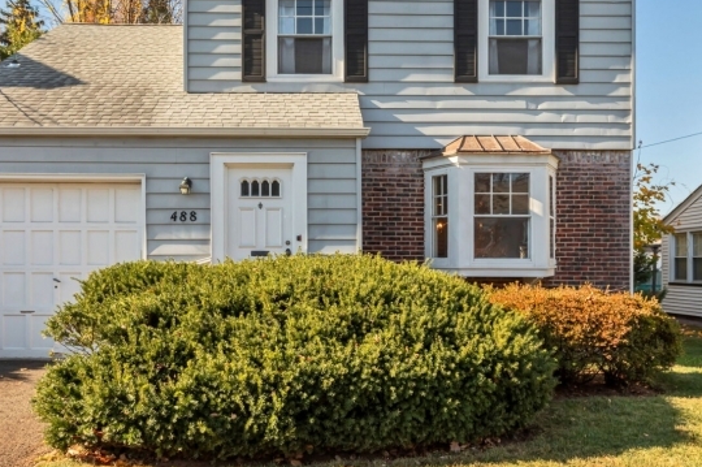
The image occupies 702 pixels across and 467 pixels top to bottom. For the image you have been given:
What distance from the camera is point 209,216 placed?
298 inches

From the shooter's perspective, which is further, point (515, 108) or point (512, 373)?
point (515, 108)

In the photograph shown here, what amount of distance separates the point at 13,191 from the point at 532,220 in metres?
7.08

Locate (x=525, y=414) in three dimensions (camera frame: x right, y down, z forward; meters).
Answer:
(1.36, 1.40, 4.57)

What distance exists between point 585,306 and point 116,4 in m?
17.0

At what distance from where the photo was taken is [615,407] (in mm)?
5384

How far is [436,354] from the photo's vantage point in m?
4.32

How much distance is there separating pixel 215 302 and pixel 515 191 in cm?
497

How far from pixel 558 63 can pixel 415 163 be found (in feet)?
8.64

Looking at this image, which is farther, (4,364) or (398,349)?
(4,364)

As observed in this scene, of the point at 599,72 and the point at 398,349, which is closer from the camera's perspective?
the point at 398,349

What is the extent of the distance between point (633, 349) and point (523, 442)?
2.02 meters

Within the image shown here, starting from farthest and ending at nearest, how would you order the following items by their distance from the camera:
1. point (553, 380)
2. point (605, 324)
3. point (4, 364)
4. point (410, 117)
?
point (410, 117), point (4, 364), point (605, 324), point (553, 380)

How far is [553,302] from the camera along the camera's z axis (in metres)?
5.85

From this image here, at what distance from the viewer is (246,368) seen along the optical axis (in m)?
4.05

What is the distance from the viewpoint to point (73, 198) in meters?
7.56

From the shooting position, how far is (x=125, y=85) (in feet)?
27.8

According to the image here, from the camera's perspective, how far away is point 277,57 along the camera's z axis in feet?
27.8

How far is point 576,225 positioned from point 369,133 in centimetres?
337

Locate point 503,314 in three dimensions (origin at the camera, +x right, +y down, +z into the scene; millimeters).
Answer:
(1308, 685, 4988)

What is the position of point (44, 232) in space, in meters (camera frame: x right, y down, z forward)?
(-4.11, -0.02, 7.52)

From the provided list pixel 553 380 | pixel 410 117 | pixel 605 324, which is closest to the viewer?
pixel 553 380

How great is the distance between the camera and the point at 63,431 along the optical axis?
4.12m
